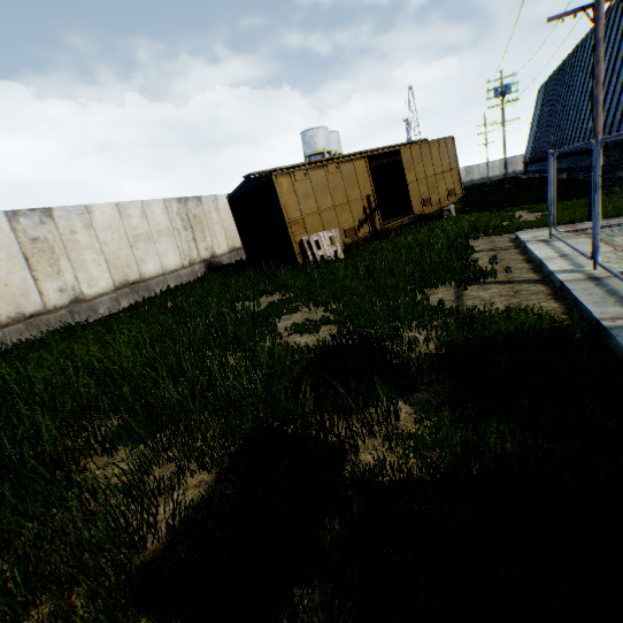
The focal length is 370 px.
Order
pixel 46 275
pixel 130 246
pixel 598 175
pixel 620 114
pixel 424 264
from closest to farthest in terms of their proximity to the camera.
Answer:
pixel 598 175, pixel 424 264, pixel 46 275, pixel 130 246, pixel 620 114

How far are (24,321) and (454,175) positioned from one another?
804 inches

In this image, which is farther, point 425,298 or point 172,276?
point 172,276

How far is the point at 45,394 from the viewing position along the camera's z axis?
5351 mm

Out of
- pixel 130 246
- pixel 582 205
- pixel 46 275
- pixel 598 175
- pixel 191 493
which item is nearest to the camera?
pixel 191 493

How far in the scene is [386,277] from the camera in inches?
357

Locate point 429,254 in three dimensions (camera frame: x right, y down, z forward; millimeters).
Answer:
(3252, -1575, 10305)

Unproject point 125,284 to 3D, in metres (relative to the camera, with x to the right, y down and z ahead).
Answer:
(-6.71, -0.97, 13.11)

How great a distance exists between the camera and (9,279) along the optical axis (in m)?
9.72

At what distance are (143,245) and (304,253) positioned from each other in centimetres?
622

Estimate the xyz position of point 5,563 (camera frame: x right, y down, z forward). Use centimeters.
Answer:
(-250, 206, 291)

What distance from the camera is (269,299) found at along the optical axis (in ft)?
34.4

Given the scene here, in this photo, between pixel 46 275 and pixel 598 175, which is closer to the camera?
pixel 598 175

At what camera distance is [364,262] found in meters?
10.9

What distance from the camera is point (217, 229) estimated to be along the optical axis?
18.4 metres

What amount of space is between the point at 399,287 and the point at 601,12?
9.50 meters

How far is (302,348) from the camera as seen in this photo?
18.9ft

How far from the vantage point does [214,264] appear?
17.8m

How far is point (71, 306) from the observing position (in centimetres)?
1121

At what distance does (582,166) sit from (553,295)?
2989cm

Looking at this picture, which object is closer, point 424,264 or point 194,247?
point 424,264

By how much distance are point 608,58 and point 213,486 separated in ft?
119

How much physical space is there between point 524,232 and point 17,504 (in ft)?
43.2
